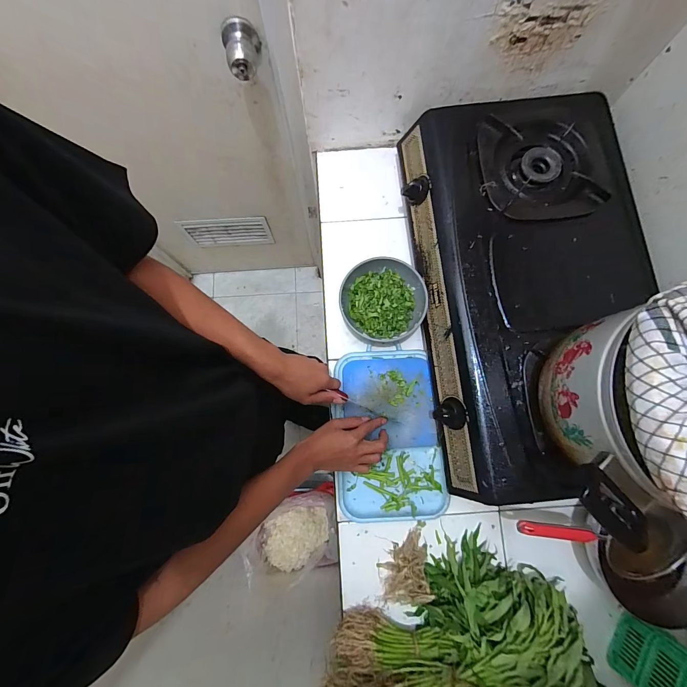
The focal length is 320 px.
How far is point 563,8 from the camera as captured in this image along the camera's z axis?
1.556 feet

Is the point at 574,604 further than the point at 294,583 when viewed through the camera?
No

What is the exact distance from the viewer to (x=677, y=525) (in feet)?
1.724

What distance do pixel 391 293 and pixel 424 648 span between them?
588 millimetres

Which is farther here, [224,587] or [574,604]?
[224,587]

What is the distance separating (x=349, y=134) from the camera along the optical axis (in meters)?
0.670

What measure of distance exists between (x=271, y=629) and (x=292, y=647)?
0.259 ft

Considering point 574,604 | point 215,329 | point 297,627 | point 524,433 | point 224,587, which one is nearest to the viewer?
point 215,329

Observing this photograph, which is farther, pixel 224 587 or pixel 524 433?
pixel 224 587

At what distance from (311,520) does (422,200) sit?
951 mm

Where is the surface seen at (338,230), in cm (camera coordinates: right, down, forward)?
(-1.1, -24.5, 68.4)

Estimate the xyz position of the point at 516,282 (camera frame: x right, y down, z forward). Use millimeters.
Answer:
(289, -102, 528)

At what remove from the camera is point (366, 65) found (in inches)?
20.96

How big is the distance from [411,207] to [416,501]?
1.835 feet

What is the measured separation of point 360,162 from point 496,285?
415 millimetres

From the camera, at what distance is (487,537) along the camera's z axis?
573 mm

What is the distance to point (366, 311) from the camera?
1.953 ft

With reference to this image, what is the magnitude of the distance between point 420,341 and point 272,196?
0.637 metres

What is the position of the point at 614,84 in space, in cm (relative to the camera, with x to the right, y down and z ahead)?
(51.6, -49.4, 60.1)

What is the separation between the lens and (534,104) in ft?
1.929

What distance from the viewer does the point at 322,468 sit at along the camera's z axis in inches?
20.61

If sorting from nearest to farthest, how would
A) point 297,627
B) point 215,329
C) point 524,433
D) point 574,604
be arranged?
point 215,329, point 524,433, point 574,604, point 297,627

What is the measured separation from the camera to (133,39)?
0.539 metres
